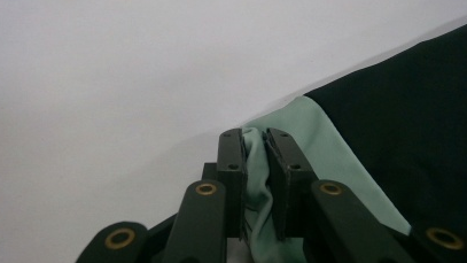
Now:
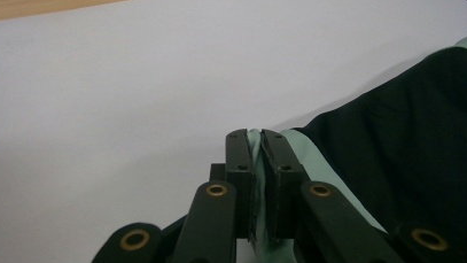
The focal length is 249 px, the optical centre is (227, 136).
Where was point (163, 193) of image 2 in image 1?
[163, 157]
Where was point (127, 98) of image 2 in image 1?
[124, 40]
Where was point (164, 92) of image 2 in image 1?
[170, 35]
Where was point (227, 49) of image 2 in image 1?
out of view
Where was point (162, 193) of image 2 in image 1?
[162, 157]
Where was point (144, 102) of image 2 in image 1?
[144, 46]
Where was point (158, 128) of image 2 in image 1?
[161, 77]
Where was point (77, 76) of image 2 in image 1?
[64, 12]
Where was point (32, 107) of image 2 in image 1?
[5, 45]
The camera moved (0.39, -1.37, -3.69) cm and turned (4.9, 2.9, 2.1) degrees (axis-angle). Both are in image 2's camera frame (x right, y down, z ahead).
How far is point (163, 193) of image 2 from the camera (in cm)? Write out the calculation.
Same point in image 1: (163, 157)
Lens distortion: small
Corrected for the turn = (163, 157) rotated by (-4.9, -2.9, -2.1) degrees = (150, 182)
Disparity in x = 150 - 163 = -13 px
Pixels from centre = 150 - 227 = -77 px
Depth = (focal length * move right - pixels from centre * move ahead) / disparity = (249 * 0.39 - (-77) * (-3.69)) / (-13) = (97.11 - 284.13) / (-13) = -187.02 / (-13) = 14.4 cm
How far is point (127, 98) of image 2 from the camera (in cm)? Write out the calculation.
Same point in image 1: (124, 40)
Lens distortion: small
Corrected for the turn = (124, 40) rotated by (-4.9, -2.9, -2.1) degrees = (109, 66)
Disparity in y = 66 - 98 = -32 px
Pixels from centre = 66 - 136 = -70 px
Depth = (focal length * move down - pixels from centre * move ahead) / disparity = (249 * (-1.37) - (-70) * (-3.69)) / (-32) = (-341.13 - 258.3) / (-32) = -599.43 / (-32) = 18.7 cm
